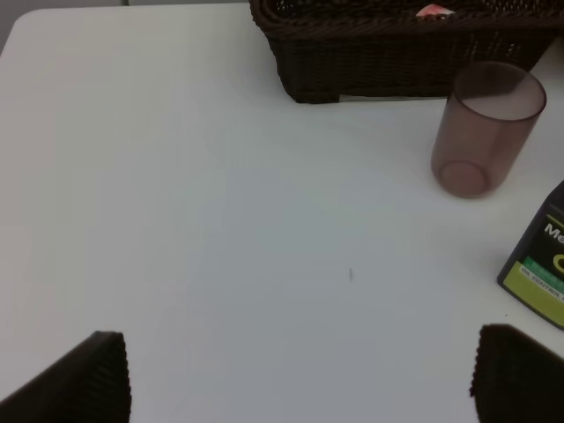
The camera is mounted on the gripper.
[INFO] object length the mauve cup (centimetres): 11.5
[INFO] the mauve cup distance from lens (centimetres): 43.8
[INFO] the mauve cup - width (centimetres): 6.7
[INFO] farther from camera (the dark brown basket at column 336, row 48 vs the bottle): dark brown basket
